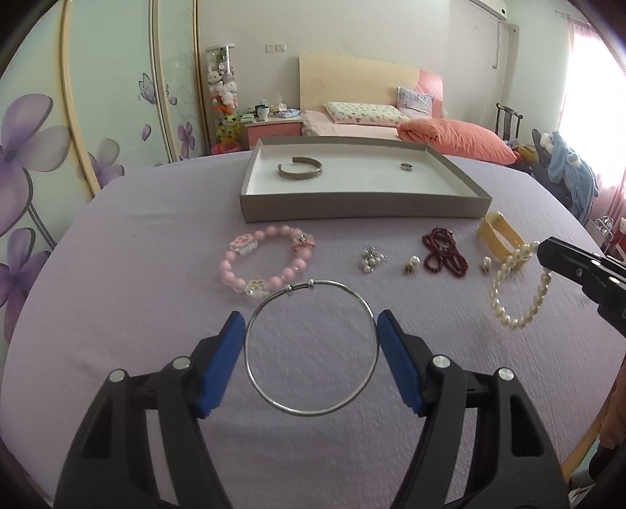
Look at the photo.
<question>Which object lies further away from the lens, the surface at (268, 78) or the surface at (347, 200)?</question>
<answer>The surface at (268, 78).</answer>
<question>Checking: how far is the surface at (318, 251) from my camera right now?</question>
<answer>Roughly 22.7 centimeters.</answer>
<question>which is deeper the surface at (177, 372) or the surface at (350, 126)</question>
<answer>The surface at (350, 126).</answer>
<question>Could you estimate how far the surface at (235, 98) is from the camera?</question>
<answer>Roughly 167.7 centimeters.</answer>
